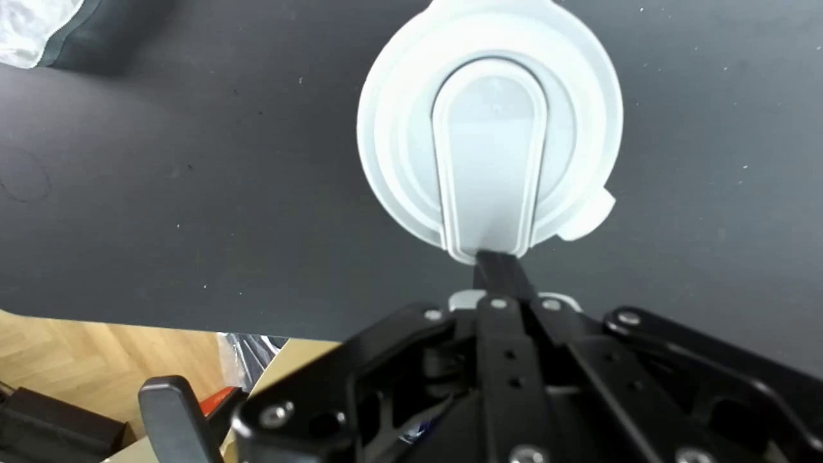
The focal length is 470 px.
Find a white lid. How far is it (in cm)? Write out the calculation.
Pixel: (490, 111)
Endpoints: (357, 131), (621, 131)
Size in pixels = 621 − 357 = 264 px
Actual size ≈ 8.6 cm
Distance from the camera = focal length × actual size ÷ size in pixels = 470 × 8.6 ÷ 264 = 15.3 cm
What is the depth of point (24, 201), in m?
0.438
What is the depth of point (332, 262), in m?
0.447
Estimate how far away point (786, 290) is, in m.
0.437
